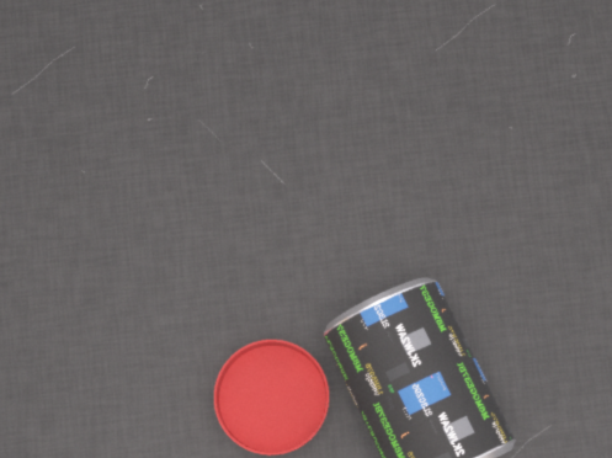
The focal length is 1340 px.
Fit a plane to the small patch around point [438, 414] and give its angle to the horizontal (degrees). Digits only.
1
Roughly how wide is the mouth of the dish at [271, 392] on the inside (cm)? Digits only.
6.6
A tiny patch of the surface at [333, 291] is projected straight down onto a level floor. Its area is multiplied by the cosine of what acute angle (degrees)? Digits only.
0
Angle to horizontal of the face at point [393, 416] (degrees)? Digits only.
37
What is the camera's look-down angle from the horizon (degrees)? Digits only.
78
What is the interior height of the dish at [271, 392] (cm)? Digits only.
1.3
